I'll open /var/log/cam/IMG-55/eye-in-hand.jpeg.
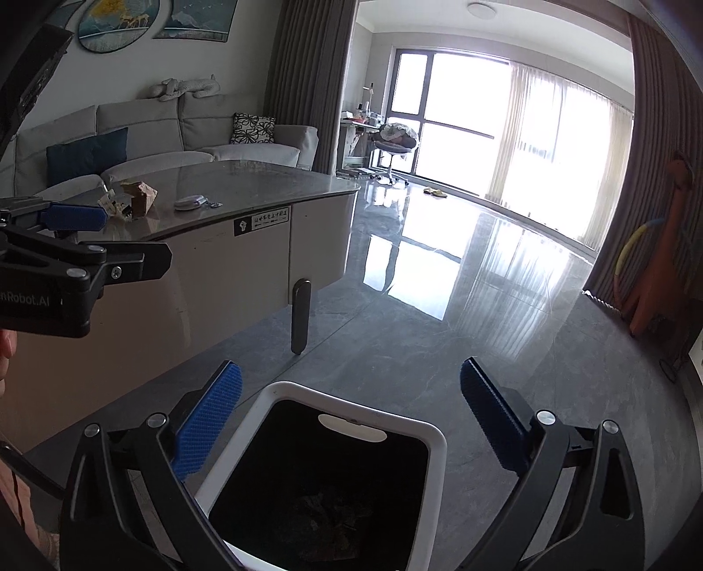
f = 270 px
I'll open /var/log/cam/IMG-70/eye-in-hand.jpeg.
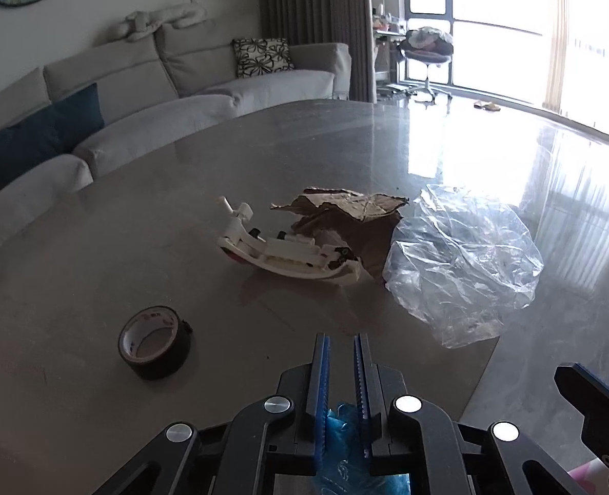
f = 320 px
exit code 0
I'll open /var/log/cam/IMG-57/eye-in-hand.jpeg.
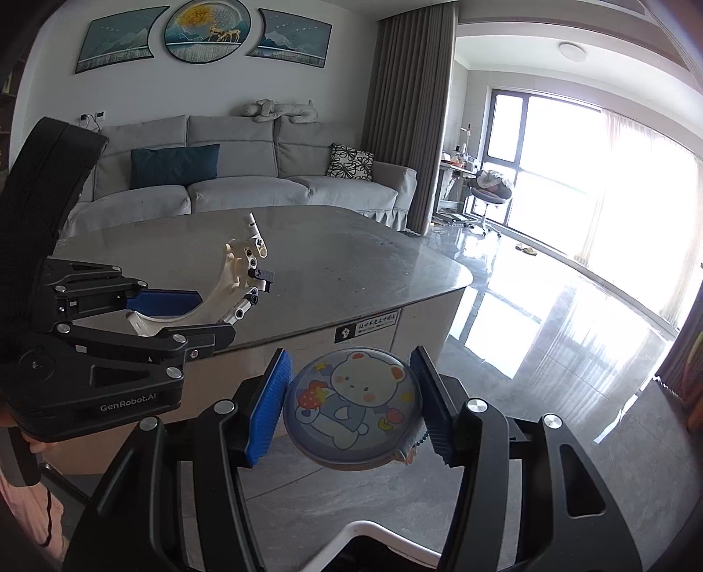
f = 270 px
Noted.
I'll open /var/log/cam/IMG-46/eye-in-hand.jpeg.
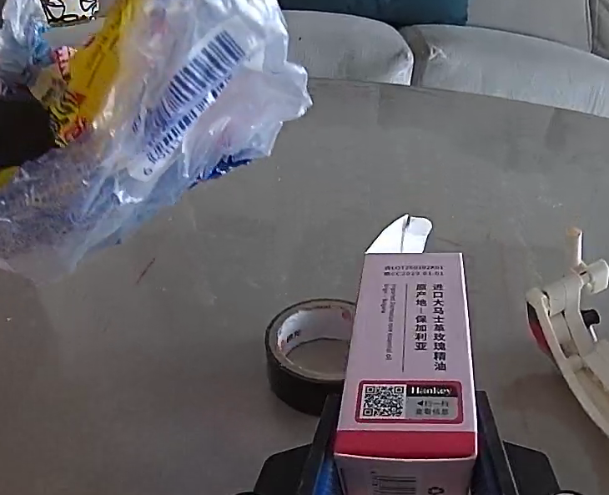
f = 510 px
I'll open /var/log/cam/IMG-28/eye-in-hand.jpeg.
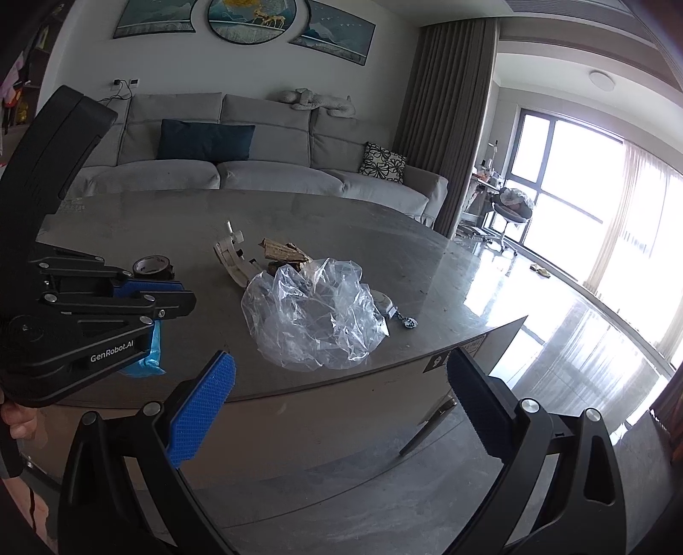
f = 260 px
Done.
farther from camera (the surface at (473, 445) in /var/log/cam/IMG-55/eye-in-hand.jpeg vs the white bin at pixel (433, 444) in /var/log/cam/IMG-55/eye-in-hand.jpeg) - The surface at (473, 445) in /var/log/cam/IMG-55/eye-in-hand.jpeg.
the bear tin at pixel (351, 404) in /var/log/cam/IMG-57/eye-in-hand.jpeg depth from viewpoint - 0.09 m.
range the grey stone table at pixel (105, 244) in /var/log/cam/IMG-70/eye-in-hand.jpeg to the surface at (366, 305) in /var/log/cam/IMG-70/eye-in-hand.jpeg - 0.27 m.
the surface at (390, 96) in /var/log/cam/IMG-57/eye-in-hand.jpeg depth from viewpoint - 2.00 m.
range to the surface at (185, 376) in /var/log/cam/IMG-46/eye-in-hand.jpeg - 0.19 m.
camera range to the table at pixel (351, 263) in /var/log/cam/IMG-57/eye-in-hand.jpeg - 0.52 m.
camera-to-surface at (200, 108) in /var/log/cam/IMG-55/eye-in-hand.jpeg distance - 1.49 m.
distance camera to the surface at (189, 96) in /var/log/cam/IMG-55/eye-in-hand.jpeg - 1.38 m.
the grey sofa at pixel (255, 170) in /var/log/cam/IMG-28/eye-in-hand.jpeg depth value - 1.21 m.
